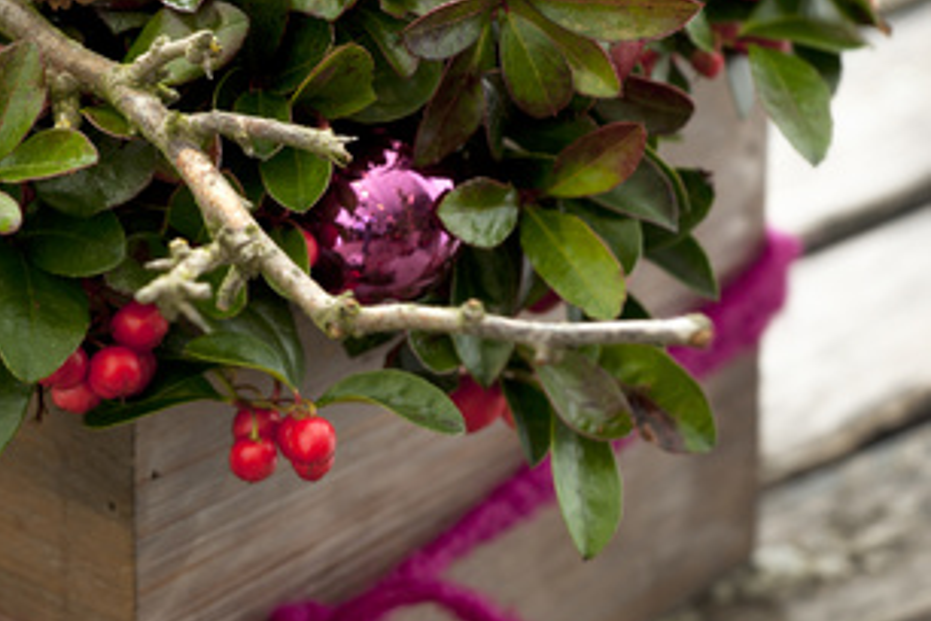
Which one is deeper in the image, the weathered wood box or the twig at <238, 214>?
the weathered wood box
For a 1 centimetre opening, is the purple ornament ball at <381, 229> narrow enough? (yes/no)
no
